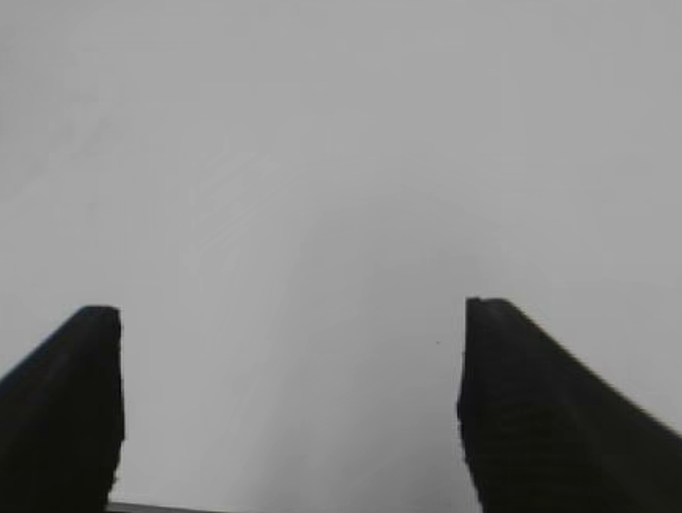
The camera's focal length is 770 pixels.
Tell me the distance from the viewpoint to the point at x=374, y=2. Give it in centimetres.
It's roughly 52.4 cm from the lens.
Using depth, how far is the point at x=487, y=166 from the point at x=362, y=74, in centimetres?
Roughly 10.1 cm in a straight line.
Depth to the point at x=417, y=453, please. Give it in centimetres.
About 36.1 cm from the camera.
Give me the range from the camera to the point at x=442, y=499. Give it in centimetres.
35.1 cm, roughly.
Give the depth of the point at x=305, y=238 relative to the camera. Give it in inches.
16.5 in.
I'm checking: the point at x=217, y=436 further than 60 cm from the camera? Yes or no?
No
